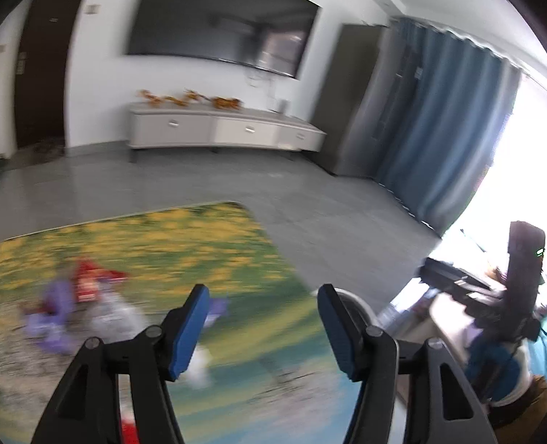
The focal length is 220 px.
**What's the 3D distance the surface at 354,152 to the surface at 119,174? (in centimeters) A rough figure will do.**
That's roughly 212 centimeters.

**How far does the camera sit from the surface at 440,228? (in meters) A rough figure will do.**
I'd say 2.03 meters.

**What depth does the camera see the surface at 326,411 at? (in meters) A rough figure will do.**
About 0.20 meters.

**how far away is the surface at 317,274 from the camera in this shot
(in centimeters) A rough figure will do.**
Looks like 105 centimeters.

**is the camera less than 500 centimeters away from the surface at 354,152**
Yes.

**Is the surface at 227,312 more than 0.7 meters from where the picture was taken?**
No.

